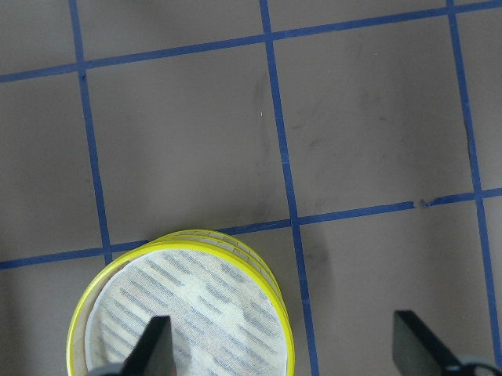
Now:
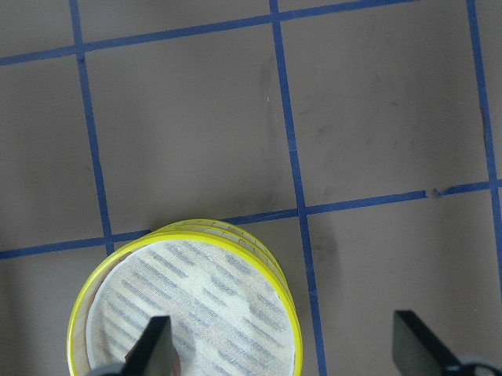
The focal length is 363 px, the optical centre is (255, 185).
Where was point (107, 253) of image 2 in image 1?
[105, 262]
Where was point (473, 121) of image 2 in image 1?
[457, 135]
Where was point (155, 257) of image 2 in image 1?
[153, 266]
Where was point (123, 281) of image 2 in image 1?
[121, 290]
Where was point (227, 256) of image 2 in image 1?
[222, 265]
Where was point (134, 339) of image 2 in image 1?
[131, 346]
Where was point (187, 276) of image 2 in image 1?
[183, 284]
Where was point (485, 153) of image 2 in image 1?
[470, 165]
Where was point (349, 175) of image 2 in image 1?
[340, 186]
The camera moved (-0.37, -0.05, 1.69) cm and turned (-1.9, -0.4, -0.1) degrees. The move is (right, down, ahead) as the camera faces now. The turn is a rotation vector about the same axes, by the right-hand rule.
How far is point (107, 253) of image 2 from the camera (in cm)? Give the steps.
Same point in image 1: (105, 262)
Lens distortion: small
With the camera's turn undone = (105, 262) rotated by (1.9, 0.4, 0.1) degrees = (109, 249)
Shift in y = 249 − 253 = -4 px, too small to triangulate
Depth by eye ≈ 45.7 cm
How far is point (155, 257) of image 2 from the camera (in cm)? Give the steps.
Same point in image 1: (153, 266)
Lens distortion: small
With the camera's turn undone = (153, 266) rotated by (1.9, 0.4, 0.1) degrees = (156, 253)
Shift in y = 253 − 257 = -4 px, too small to triangulate
Depth by eye ≈ 37.0 cm
